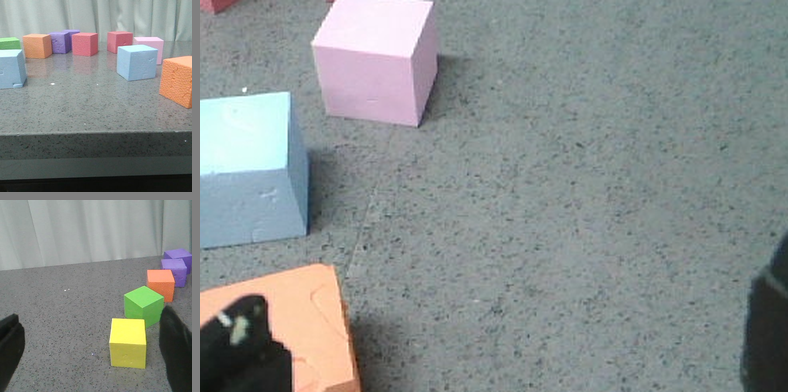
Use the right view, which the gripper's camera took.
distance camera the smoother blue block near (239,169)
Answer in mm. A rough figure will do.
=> ~354 mm
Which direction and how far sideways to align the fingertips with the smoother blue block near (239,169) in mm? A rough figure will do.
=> left 136 mm
